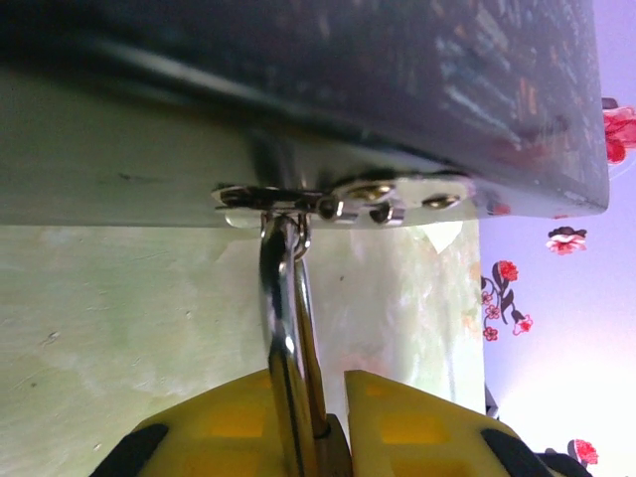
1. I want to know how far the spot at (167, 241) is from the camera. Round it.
Depth: 0.13 m.
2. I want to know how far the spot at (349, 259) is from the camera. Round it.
Depth: 0.23 m.
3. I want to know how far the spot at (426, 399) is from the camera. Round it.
Depth: 0.07 m.
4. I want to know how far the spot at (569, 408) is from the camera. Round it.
Depth: 0.51 m.
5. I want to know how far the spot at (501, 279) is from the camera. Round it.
Depth: 0.55 m.
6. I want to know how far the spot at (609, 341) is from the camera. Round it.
Depth: 0.48 m.
